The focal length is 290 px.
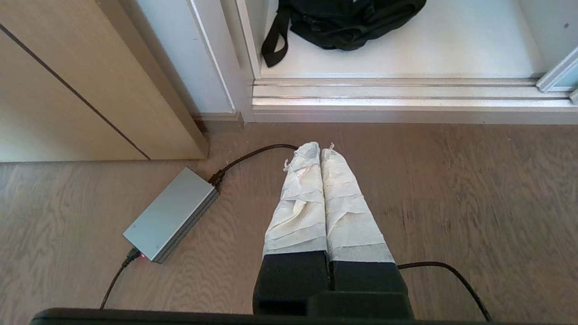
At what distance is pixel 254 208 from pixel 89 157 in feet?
1.542

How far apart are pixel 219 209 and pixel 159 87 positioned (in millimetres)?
345

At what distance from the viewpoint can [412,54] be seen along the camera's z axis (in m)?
0.842

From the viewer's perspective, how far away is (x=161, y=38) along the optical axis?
1.847 feet

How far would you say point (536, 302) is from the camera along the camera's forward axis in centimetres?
63.3

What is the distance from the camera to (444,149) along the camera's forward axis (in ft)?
2.617

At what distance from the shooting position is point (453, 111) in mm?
788

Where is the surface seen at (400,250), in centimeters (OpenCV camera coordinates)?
(26.3, 19.9, 69.2)

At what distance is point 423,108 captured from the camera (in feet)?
2.571

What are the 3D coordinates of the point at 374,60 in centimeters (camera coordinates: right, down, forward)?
(24.4, -30.6, 84.1)

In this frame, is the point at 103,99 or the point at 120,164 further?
the point at 120,164

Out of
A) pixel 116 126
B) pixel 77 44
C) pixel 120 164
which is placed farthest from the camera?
pixel 120 164

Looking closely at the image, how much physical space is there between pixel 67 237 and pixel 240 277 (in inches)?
18.56

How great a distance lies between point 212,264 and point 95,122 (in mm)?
410

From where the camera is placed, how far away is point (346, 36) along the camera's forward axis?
0.778 metres

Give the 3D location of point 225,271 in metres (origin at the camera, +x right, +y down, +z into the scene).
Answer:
(-0.153, 0.247, 0.693)

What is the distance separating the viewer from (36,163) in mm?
846

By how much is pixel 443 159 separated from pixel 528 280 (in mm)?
330

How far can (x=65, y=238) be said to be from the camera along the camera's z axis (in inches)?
29.54

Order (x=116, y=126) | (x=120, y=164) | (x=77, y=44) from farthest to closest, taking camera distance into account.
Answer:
(x=120, y=164), (x=116, y=126), (x=77, y=44)

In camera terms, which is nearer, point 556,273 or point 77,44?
point 77,44

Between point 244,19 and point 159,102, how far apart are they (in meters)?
0.283
